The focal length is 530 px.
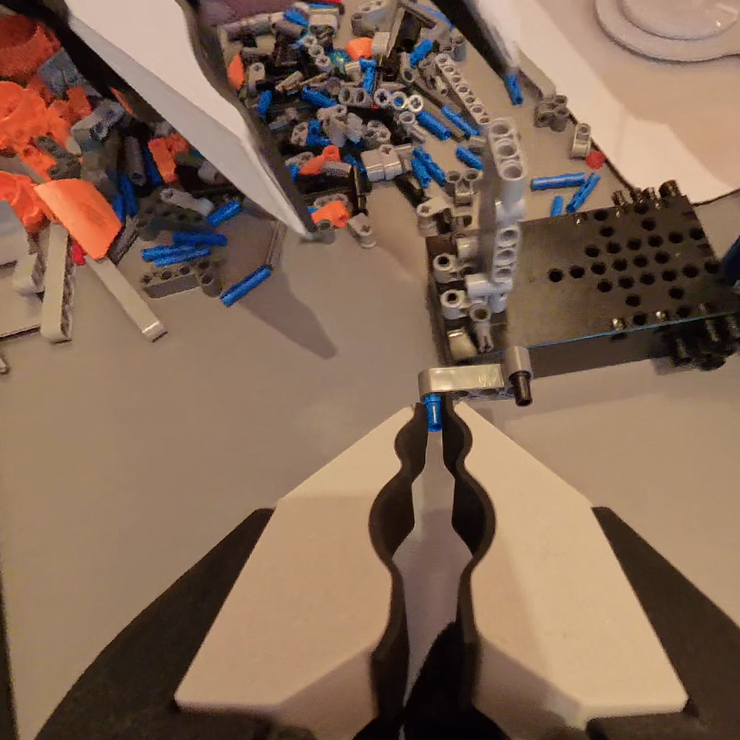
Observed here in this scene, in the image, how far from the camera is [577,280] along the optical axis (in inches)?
7.57

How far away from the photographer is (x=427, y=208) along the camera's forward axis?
0.806 feet

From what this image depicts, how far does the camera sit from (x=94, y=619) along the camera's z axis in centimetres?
18.1

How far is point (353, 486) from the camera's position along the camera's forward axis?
9.8 centimetres

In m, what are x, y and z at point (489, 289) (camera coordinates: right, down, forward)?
(0.039, -0.024, 0.170)

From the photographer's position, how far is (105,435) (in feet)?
0.716

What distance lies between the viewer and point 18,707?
17.1 centimetres

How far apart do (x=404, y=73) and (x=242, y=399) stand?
18.6cm

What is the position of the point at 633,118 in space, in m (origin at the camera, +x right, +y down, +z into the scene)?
(0.127, -0.117, 0.261)

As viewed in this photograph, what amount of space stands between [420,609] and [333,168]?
0.198 metres

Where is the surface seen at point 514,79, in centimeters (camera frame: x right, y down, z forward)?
(7.4, -14.0, 28.3)

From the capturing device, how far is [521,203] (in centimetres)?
14.2

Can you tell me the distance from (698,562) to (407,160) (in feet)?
0.698

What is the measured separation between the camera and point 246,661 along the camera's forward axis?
0.213 feet

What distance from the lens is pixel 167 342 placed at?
0.777 feet
